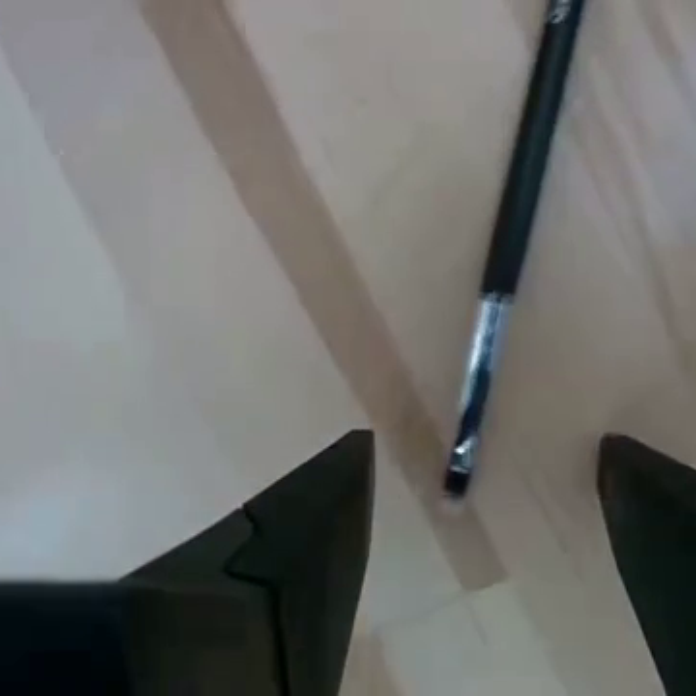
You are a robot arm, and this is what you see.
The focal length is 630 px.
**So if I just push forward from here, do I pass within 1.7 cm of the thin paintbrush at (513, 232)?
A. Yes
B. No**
B.

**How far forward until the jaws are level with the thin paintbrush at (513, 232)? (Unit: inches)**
0.4 in.

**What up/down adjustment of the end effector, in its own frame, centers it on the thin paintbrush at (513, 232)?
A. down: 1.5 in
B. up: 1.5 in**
B.

